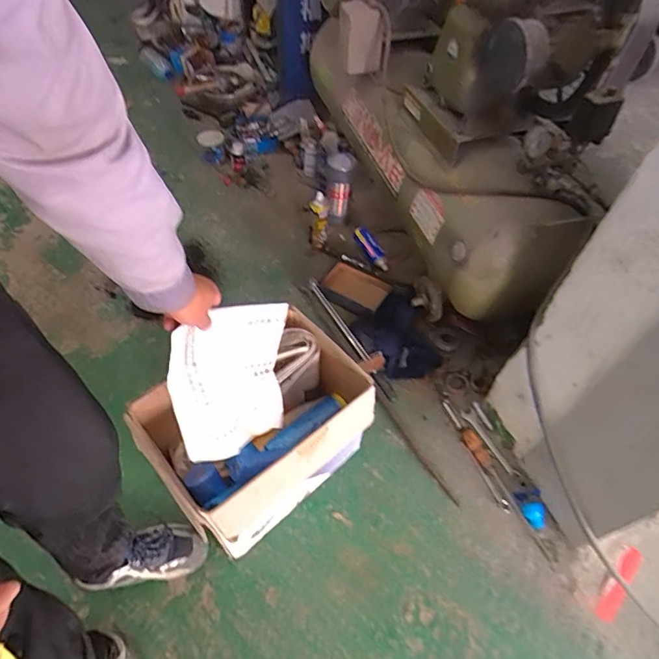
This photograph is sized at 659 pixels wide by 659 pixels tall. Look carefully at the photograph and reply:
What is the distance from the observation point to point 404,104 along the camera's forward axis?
1326 millimetres

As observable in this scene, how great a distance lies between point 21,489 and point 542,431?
1.00 m

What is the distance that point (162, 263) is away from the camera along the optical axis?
0.51 metres

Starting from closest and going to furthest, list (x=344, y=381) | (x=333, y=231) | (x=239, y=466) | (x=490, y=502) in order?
(x=239, y=466) → (x=344, y=381) → (x=490, y=502) → (x=333, y=231)

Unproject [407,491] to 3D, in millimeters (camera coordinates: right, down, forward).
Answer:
(194, 400, 1126)

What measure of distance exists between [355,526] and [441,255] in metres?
0.70

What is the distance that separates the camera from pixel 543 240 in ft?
3.51

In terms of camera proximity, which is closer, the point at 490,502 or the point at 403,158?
the point at 490,502

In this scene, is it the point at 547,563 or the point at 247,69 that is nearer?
the point at 547,563

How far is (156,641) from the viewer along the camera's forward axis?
902mm

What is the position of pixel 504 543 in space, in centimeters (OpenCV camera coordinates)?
(40.7, 49.8, 105.6)

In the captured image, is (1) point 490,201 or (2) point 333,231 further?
(2) point 333,231

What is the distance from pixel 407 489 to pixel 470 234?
0.64m

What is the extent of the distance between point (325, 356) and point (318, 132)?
1228mm

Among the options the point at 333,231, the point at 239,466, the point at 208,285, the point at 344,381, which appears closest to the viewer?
the point at 208,285

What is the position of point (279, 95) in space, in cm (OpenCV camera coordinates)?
(-23.2, -108.9, 211.7)

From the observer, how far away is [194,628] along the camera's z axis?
92.2 cm

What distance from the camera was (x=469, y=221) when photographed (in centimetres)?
110.2

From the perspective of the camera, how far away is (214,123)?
2.19 m

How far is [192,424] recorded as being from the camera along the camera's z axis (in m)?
0.74

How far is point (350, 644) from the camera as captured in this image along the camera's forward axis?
926 millimetres

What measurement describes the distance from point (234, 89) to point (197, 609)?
2152mm

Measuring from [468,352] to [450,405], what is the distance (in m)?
0.19
